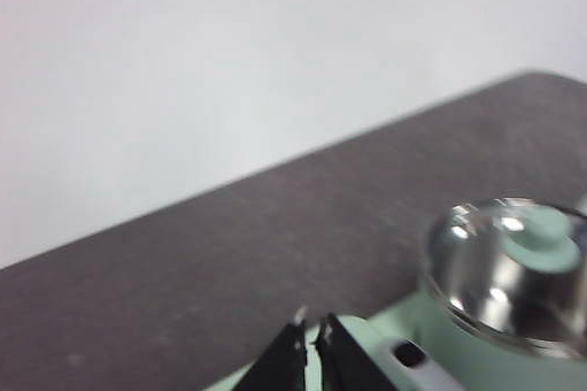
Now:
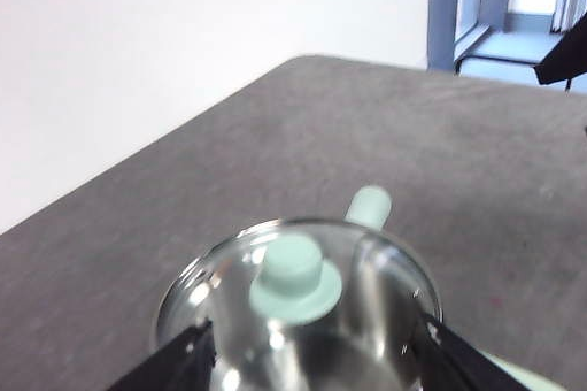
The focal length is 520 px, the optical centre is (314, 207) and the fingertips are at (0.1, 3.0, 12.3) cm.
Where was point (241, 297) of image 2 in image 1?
[481, 249]
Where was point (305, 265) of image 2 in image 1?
[557, 230]
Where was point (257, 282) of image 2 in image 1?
[508, 235]
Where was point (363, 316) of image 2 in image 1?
[573, 296]
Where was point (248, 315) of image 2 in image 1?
[481, 264]
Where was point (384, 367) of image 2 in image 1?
[580, 338]
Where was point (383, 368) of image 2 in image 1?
[579, 338]
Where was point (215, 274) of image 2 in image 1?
[468, 226]
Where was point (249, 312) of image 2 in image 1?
[486, 264]
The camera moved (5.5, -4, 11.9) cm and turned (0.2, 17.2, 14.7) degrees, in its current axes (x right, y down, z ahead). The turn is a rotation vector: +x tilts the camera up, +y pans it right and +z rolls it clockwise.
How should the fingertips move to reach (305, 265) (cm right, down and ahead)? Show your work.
Match in image 1: (557, 230)
Lens distortion: small
With the camera's turn undone = (557, 230) rotated by (-0.2, -17.2, -14.7) degrees = (385, 192)
Parallax in x = 385 - 305 = 80 px
Pixels from centre = 385 - 314 = 71 px
Depth = (focal length × move right - pixels from centre × move ahead) / parallax = (520 × 5.5 - 71 × 11.9) / 80 = (2860 - 844.9) / 80 = 2015.1 / 80 = 25.2 cm
Right of the camera = (x - centre x) × depth / focal length = (305 - 314) × 25.2 / 520 = -0.4 cm
Down from the camera = (y - centre y) × depth / focal length = (265 - 207) × 25.2 / 520 = 2.8 cm
From the fingertips = (right, down, depth) - fingertips = (-0.4, 2.8, 25.2) - (0.1, 3.0, 12.3) = (-0.5, -0.2, 12.9) cm
Would the fingertips close on that exact spot? no
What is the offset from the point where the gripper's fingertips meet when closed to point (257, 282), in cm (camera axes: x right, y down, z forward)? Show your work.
Match in image 1: (508, 235)
Lens distortion: small
With the camera's turn undone = (508, 235) rotated by (-0.2, -17.2, -14.7) degrees = (346, 207)
Parallax in x = 346 - 257 = 89 px
Pixels from centre = 346 - 314 = 32 px
Depth = (focal length × move right - pixels from centre × move ahead) / parallax = (520 × 5.5 - 32 × 11.9) / 89 = (2860 - 380.8) / 89 = 2479.2 / 89 = 27.9 cm
Right of the camera = (x - centre x) × depth / focal length = (257 - 314) × 27.9 / 520 = -3.1 cm
Down from the camera = (y - centre y) × depth / focal length = (282 - 207) × 27.9 / 520 = 4.0 cm
From the fingertips = (right, down, depth) - fingertips = (-3.1, 4.0, 27.9) - (0.1, 3.0, 12.3) = (-3.2, 1.0, 15.6) cm
Would the fingertips close on that exact spot? no
